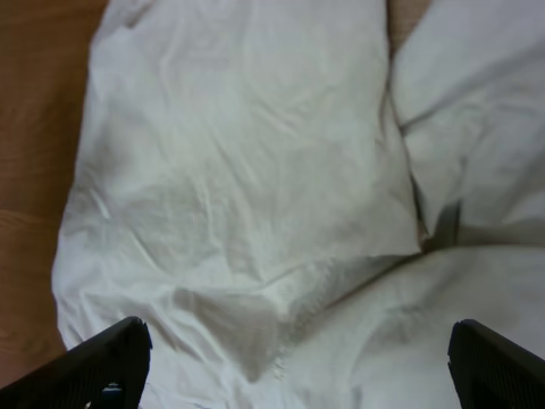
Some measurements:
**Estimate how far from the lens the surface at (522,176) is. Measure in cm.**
About 22.1 cm

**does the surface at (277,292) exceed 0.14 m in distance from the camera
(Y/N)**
Y

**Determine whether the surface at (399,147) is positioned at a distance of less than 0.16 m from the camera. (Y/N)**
N

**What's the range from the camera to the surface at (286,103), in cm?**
About 28.8 cm

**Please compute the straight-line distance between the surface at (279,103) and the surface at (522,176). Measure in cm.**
About 17.8 cm

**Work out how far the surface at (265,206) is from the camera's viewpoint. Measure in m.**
About 0.308 m

